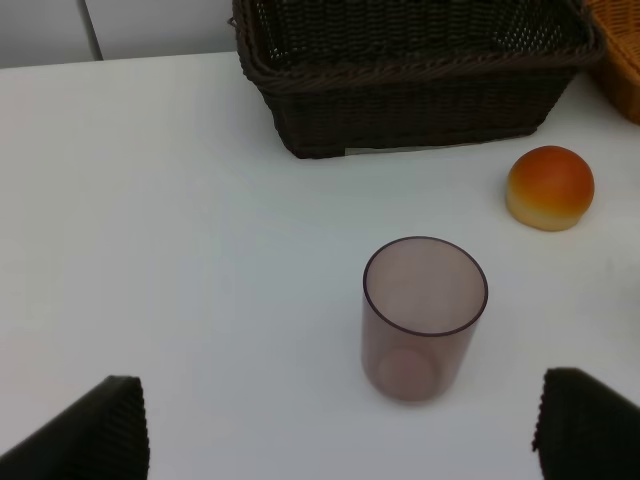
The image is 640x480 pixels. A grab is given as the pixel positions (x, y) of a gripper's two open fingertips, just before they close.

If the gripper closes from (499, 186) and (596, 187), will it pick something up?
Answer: Yes

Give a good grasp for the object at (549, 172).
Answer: [[493, 184], [605, 198]]

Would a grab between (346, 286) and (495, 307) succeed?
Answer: Yes

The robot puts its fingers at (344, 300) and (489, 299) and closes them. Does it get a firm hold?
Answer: Yes

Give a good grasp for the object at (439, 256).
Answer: [[344, 290], [497, 328]]

